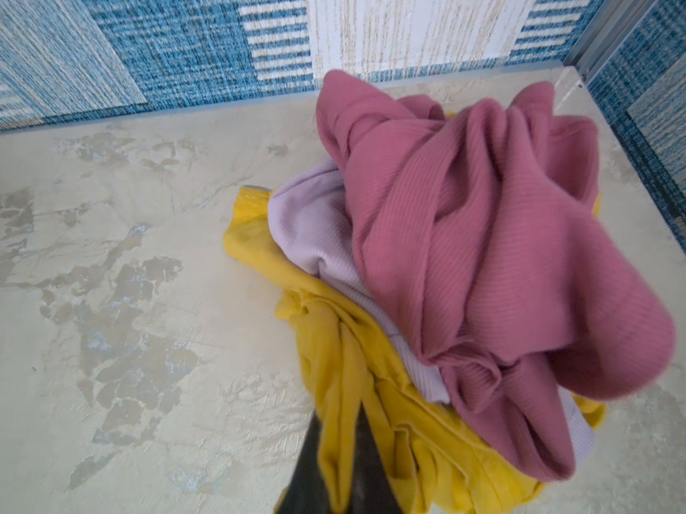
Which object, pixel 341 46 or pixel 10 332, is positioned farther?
pixel 341 46

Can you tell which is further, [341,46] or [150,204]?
[341,46]

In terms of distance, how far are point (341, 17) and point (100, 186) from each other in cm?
31.2

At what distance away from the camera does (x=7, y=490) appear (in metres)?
0.211

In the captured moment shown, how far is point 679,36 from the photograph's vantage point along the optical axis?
30.1 centimetres

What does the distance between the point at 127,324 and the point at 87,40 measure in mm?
281

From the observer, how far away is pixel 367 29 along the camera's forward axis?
32.8 cm

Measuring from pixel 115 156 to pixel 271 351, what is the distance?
0.902ft

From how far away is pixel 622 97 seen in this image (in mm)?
362

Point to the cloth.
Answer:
(344, 356)

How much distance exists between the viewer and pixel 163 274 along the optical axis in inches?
10.62

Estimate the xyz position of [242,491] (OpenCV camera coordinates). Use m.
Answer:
(-0.074, 0.161, 0.212)

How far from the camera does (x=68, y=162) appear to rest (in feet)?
1.037

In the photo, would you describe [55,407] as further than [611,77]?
No

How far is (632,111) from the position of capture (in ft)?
1.160

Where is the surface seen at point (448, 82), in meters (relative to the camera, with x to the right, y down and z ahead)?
(0.130, -0.203, 0.359)

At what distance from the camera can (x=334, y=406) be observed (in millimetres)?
85

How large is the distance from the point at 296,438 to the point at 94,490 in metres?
0.152
